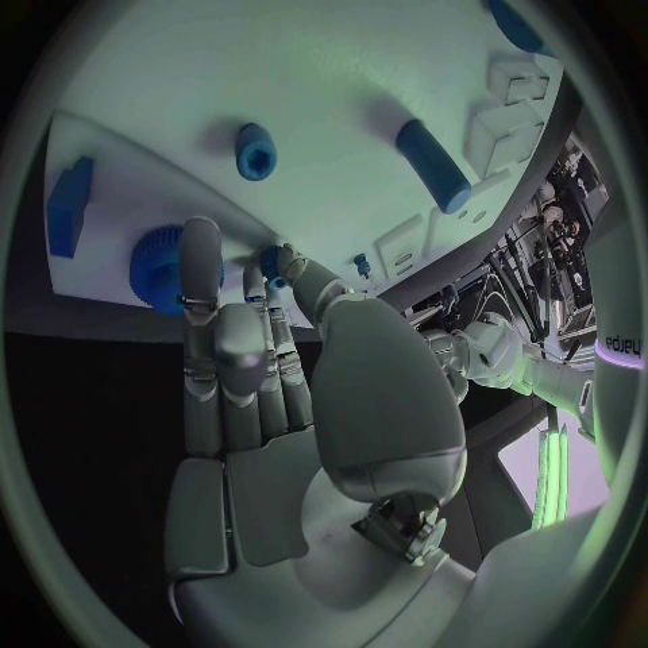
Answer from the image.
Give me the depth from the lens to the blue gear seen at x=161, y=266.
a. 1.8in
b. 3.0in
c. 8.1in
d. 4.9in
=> b
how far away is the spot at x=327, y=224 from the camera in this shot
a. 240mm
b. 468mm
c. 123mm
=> c
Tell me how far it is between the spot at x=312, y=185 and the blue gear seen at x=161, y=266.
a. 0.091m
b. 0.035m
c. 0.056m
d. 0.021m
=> a
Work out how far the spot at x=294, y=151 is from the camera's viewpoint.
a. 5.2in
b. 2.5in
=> b
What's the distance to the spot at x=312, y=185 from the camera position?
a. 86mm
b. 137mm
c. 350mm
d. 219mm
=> a
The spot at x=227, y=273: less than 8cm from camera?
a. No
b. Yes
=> a
